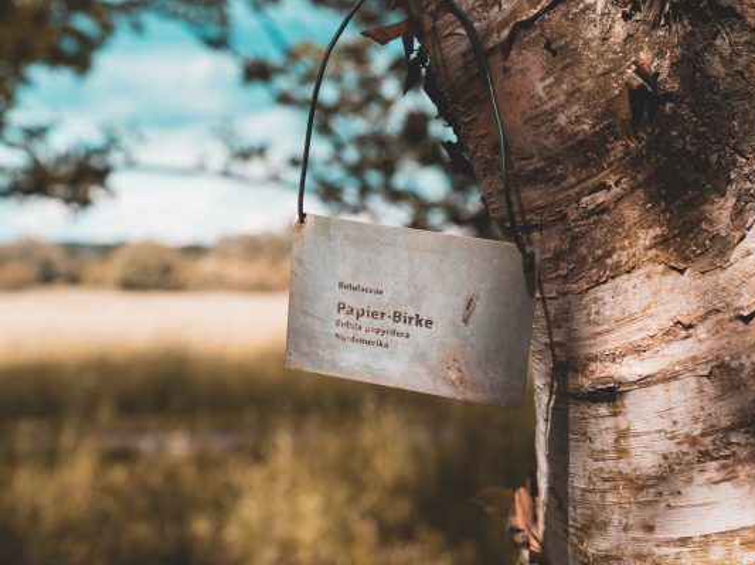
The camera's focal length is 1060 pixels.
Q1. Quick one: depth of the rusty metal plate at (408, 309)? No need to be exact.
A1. I'd say 653 millimetres.

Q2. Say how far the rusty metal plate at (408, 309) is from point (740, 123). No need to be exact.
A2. Just about 230 millimetres.

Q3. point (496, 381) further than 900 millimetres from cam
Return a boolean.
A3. False

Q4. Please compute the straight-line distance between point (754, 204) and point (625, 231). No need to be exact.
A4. About 79 millimetres apart.

